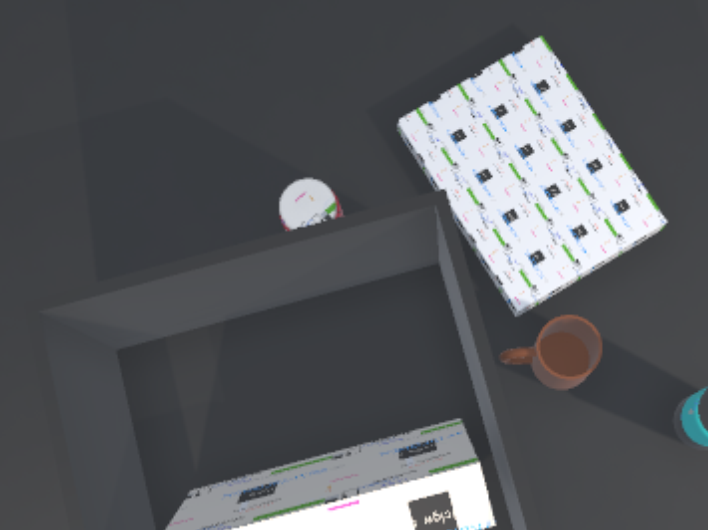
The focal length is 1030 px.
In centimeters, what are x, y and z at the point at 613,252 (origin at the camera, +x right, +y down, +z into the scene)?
(28.1, -1.4, 110.8)

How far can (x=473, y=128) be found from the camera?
1.157m

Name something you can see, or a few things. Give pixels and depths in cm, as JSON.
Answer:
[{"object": "box", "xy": [322, 515], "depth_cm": 89.7}, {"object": "mug", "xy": [561, 351], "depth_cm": 111.5}]

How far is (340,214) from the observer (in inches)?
43.24

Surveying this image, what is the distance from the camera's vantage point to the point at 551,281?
110.6cm

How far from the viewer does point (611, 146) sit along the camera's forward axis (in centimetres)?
113.6

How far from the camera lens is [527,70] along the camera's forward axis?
1167 mm

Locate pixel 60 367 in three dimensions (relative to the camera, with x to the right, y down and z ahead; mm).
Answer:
(-272, 96, 968)

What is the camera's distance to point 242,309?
113.4 centimetres

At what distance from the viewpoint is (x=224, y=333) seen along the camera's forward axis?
1.158 metres

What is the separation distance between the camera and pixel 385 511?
896 millimetres
